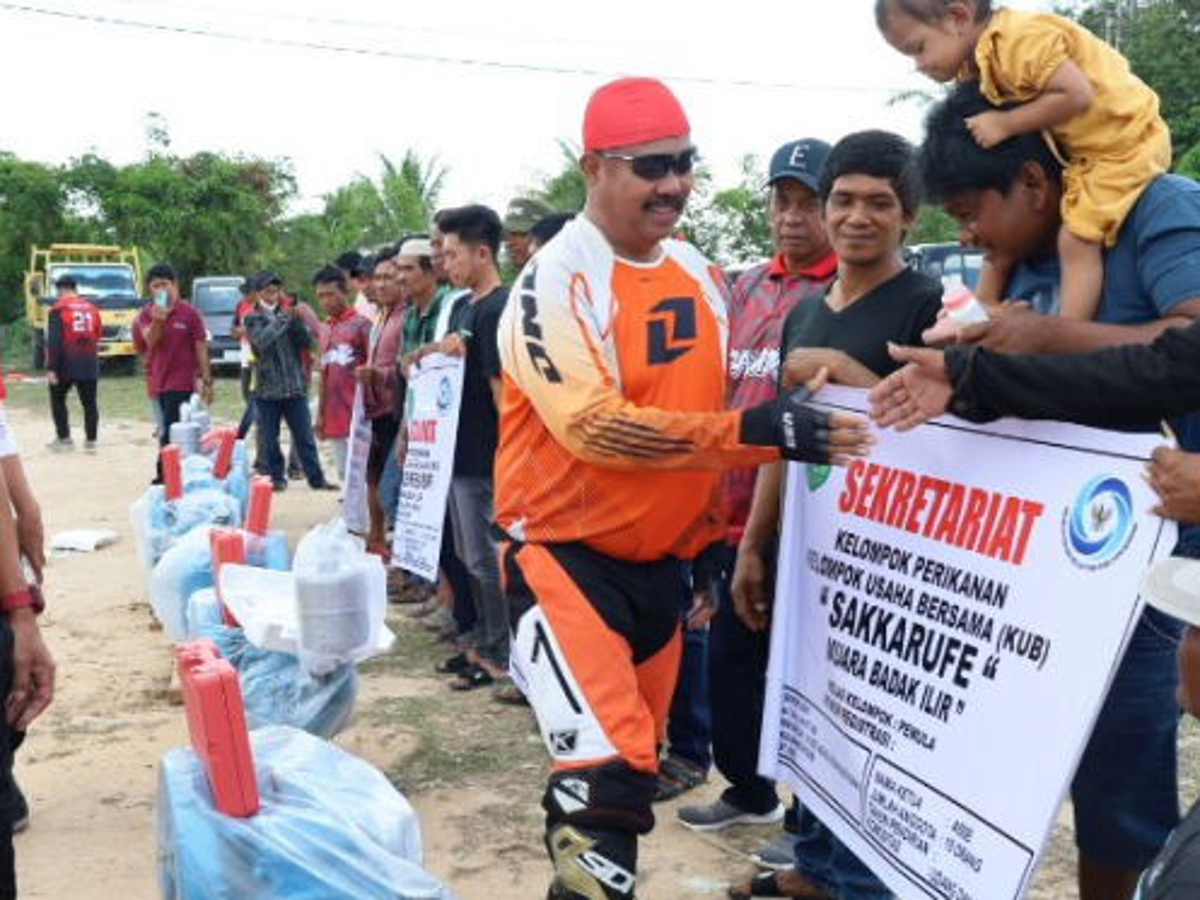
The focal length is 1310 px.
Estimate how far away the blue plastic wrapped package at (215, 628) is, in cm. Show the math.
Endpoints: (192, 593), (244, 670)
Real size ≈ 36.0 cm
Size in the image = √((244 - 192)² + (670 - 593)²) = 93 px
Distance from the camera = focal length · real size / size in the image = 1310 · 36.0 / 93 = 507.1 cm
